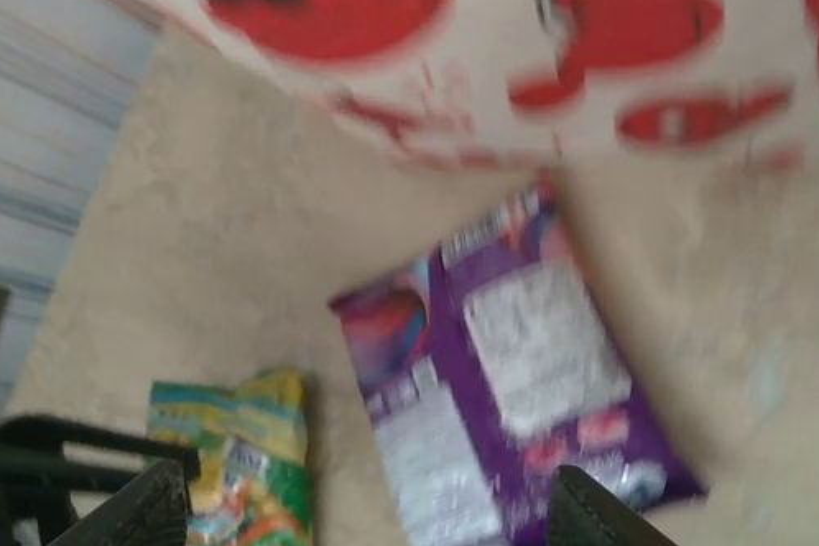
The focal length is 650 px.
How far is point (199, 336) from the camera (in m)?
0.440
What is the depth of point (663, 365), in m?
0.255
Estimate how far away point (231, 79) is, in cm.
49.2
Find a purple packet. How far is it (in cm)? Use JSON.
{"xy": [495, 382], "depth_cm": 26.1}
